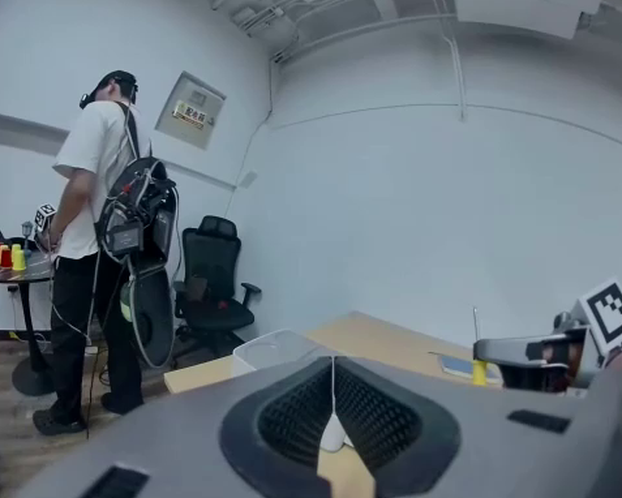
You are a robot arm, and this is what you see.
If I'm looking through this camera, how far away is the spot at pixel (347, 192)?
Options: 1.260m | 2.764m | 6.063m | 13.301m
1.260m
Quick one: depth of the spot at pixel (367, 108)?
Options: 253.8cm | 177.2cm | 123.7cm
123.7cm
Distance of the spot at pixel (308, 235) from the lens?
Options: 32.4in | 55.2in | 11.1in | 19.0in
55.2in
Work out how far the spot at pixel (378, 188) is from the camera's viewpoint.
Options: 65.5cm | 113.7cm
113.7cm
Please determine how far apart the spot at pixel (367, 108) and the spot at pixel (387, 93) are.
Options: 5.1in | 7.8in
7.8in
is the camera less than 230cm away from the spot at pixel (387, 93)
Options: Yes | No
Yes
